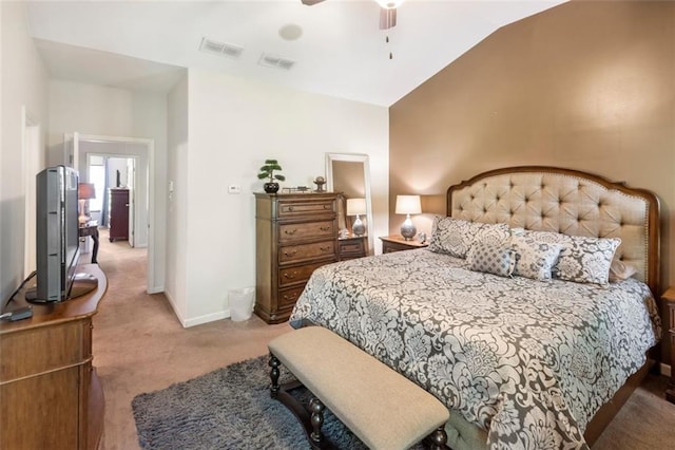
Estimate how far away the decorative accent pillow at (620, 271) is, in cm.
251.2
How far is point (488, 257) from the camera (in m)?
2.641
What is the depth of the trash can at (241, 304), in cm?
361.5
